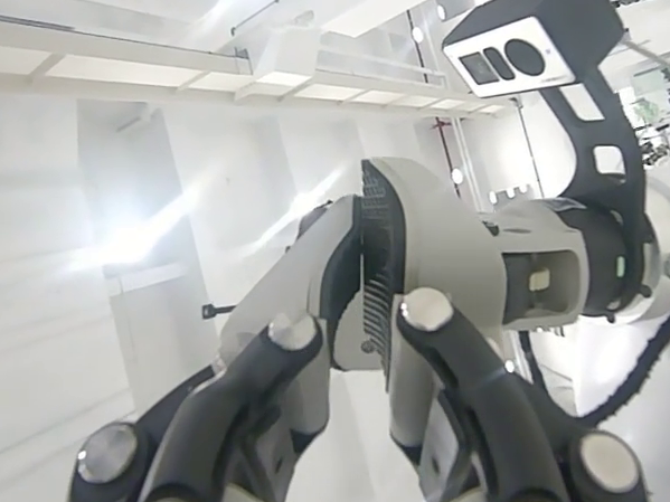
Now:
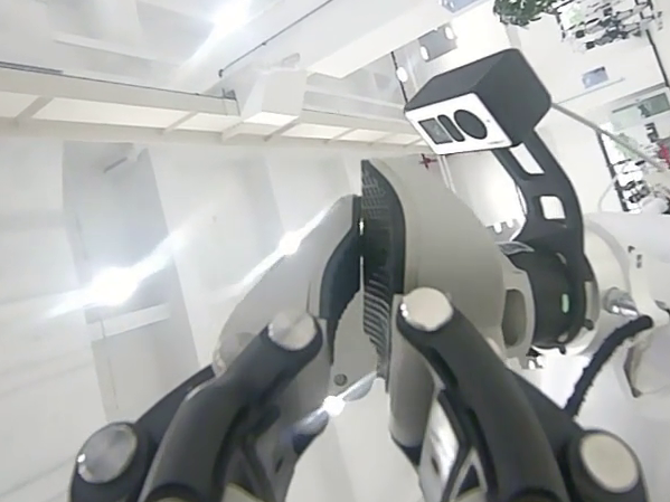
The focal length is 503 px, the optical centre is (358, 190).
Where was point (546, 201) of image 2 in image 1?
[601, 153]
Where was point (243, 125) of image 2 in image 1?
[255, 85]
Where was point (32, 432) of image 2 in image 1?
[56, 380]
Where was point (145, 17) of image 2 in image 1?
out of view
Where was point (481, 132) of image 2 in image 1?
[536, 66]
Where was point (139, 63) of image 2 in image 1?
[150, 20]
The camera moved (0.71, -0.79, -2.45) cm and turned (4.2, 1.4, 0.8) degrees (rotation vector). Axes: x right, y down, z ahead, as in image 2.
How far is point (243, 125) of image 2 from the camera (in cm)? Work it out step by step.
In image 1: (255, 85)
Lens distortion: small
Without the rotation = (255, 85) rotated by (-4.2, -1.4, -0.8) degrees = (242, 124)
Parallax in x = 242 - 243 = -1 px, too small to triangulate
Depth by eye ≈ 596.3 cm
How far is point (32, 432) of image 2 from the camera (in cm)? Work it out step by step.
In image 1: (56, 380)
Lens distortion: small
Without the rotation = (56, 380) rotated by (-4.2, -1.4, -0.8) degrees = (32, 431)
Parallax in y = 431 - 432 = -1 px, too small to triangulate
Depth by eye ≈ 419.1 cm
